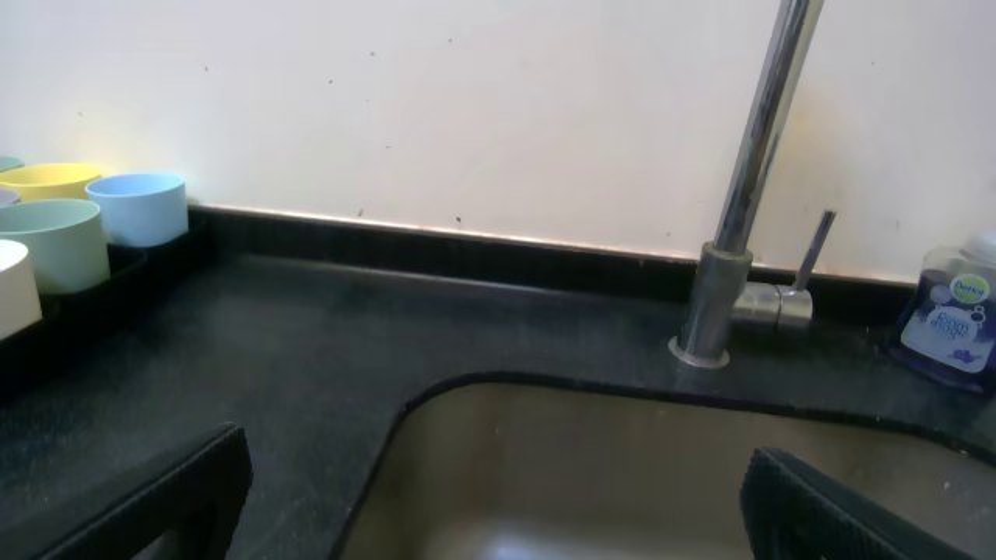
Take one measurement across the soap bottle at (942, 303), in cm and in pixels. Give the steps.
Actual size ~ 9.6 cm
Opposite edges: (942, 248), (942, 381)
Size in pixels = 381 - 248 = 133 px
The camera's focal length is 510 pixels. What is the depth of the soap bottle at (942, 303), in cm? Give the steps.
Distance = focal length * actual size / size in pixels = 510 * 9.6 / 133 = 36.8 cm
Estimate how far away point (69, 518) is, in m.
0.061
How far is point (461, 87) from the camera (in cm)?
41.4
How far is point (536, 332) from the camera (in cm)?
39.4
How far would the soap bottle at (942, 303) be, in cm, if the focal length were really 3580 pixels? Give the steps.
Distance = focal length * actual size / size in pixels = 3580 * 9.6 / 133 = 258.4 cm
